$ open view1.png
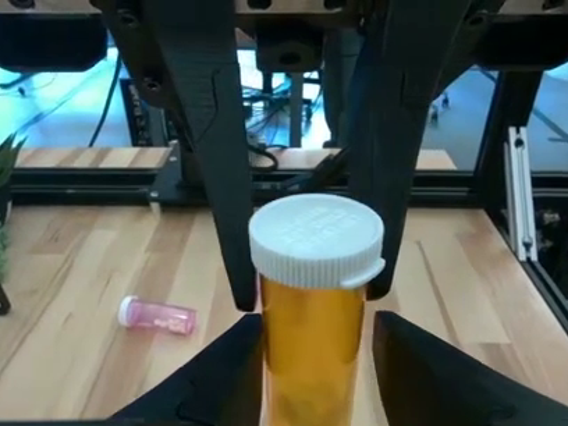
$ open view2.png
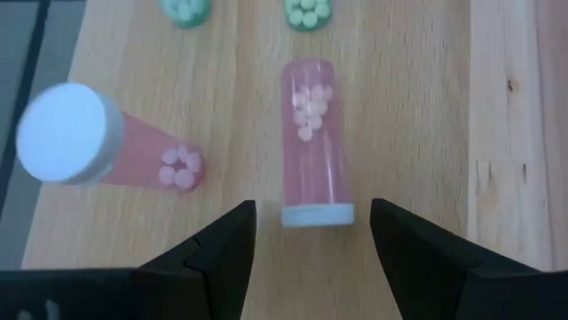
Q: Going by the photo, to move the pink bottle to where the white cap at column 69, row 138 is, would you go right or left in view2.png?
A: Left.
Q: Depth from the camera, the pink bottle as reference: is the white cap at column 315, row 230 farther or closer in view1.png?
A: Closer.
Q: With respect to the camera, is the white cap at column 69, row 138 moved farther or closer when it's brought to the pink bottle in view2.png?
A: Farther.
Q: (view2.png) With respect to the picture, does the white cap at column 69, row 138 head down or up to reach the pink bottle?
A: Down.
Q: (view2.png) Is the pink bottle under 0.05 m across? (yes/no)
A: Yes.
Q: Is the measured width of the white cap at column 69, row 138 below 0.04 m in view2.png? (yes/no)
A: Yes.
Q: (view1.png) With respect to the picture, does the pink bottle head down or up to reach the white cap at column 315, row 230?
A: Up.
